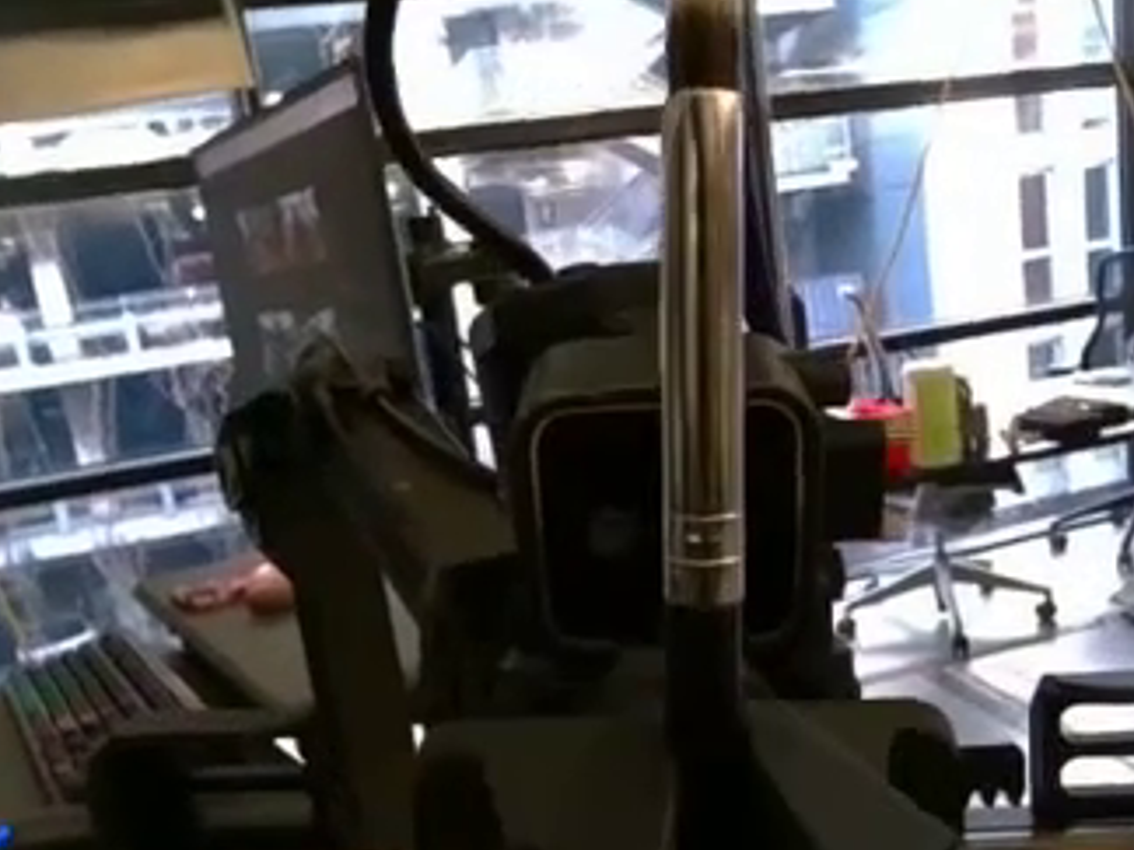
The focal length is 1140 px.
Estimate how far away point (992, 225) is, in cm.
405.7
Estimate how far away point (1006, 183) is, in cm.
404.5
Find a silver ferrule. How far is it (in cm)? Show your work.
Pixel: (701, 148)
Edges: (701, 92), (701, 606)
Apparent size = 606 - 92 = 514 px
Real size: about 4.3 cm
Depth = focal length * real size / apparent size = 1140 * 4.3 / 514 = 9.5 cm
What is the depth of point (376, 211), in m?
0.966
